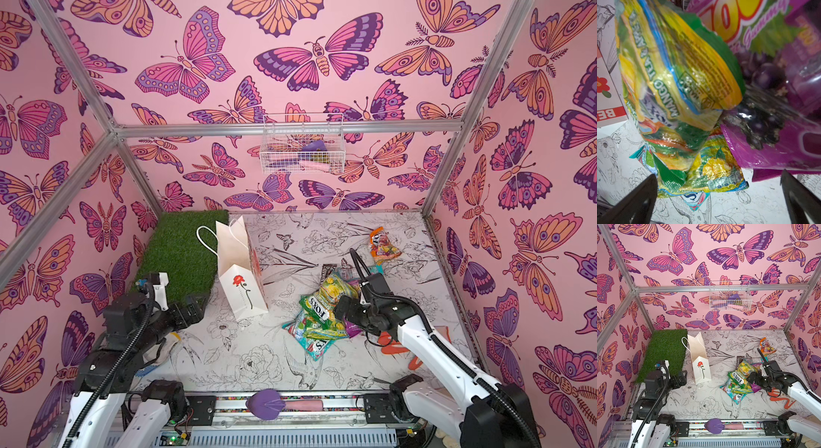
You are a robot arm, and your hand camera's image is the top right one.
Question: What move in the gripper's own frame would carry the fingertips to the purple grape bag near (814, 116)? (in inches)
Answer: 2.0 inches to the right / 2.1 inches up / 0.1 inches back

